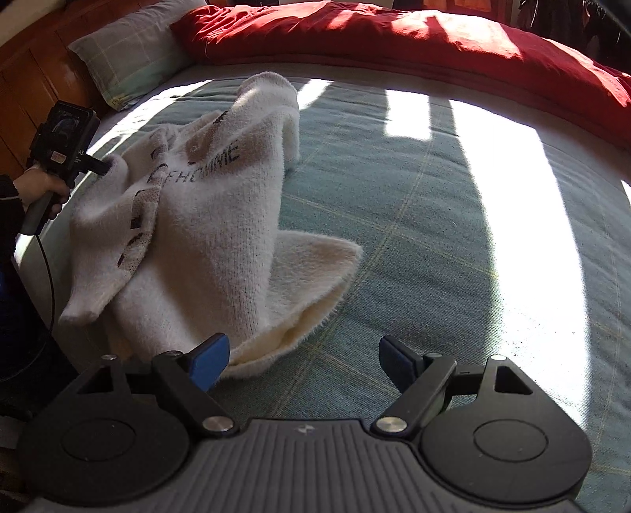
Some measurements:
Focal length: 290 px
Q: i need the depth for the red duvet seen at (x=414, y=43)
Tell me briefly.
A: It's 502 mm away.
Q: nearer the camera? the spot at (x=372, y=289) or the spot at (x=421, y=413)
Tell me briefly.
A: The spot at (x=421, y=413) sits closer.
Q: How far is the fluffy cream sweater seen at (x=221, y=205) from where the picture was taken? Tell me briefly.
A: Roughly 276 mm from the viewpoint.
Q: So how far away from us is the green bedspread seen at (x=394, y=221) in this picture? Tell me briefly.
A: About 313 mm.
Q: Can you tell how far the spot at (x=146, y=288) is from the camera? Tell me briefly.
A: 267 mm or so.
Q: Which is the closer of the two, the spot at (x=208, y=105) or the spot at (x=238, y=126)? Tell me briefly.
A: It's the spot at (x=238, y=126).
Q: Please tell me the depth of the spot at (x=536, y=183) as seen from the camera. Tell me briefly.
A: Around 317 mm.
